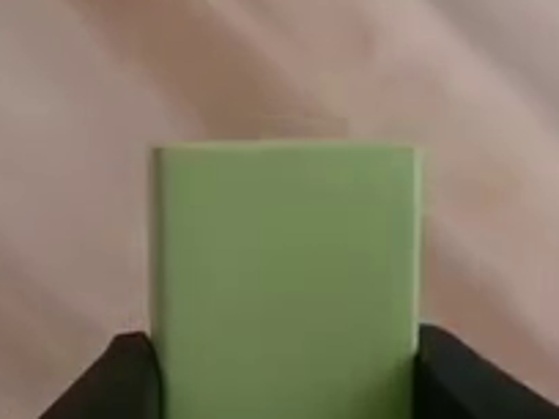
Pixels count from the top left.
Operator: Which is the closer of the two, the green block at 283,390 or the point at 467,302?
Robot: the green block at 283,390
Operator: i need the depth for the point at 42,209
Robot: around 30.8 centimeters
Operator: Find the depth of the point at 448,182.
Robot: around 33.8 centimeters
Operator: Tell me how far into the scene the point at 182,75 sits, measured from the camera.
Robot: around 32.0 centimeters
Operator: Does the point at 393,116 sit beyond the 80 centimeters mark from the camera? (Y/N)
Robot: N
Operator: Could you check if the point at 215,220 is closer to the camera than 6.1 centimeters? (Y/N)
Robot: N
